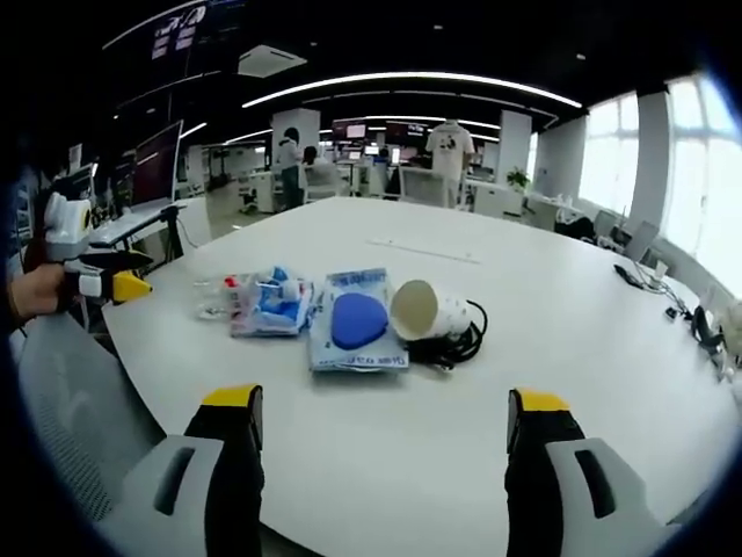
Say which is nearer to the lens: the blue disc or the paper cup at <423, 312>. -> The paper cup sits closer.
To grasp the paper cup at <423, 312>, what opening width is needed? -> Just about 61 mm.
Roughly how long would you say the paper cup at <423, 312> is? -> It's 92 mm long.
